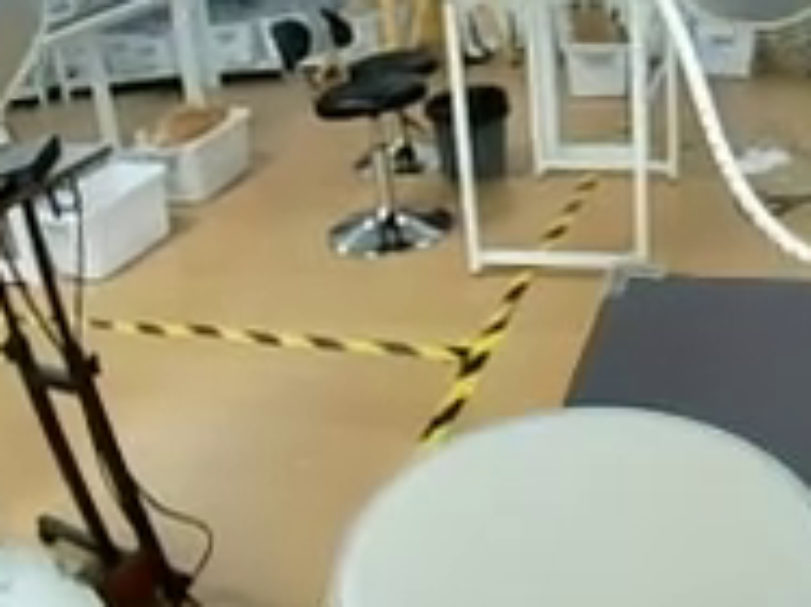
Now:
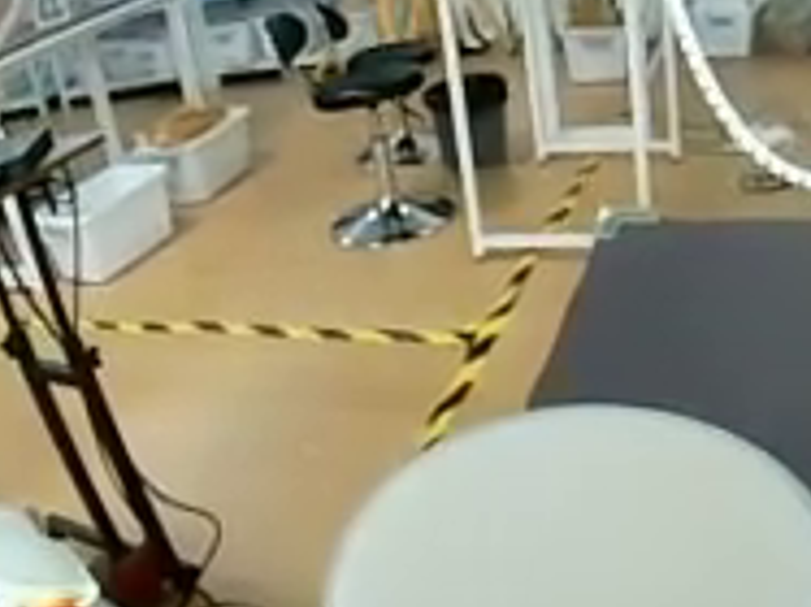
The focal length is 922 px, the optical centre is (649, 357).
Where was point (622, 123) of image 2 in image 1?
[621, 141]
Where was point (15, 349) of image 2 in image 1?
[14, 352]
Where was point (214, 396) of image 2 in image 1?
[208, 403]
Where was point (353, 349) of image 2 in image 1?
[347, 359]
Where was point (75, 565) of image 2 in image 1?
[89, 597]
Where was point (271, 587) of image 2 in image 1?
[261, 598]
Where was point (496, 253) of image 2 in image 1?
[492, 269]
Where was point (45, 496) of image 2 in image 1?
[40, 499]
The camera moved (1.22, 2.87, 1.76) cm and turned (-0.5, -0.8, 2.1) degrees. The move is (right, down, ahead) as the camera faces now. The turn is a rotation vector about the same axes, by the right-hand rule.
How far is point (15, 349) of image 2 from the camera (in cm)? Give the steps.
Match in image 1: (14, 352)
Lens distortion: too large to triangulate
Depth ≈ 108.7 cm
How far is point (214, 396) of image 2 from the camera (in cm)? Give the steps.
Match in image 1: (208, 403)
Lens distortion: too large to triangulate
Depth ≈ 174.1 cm
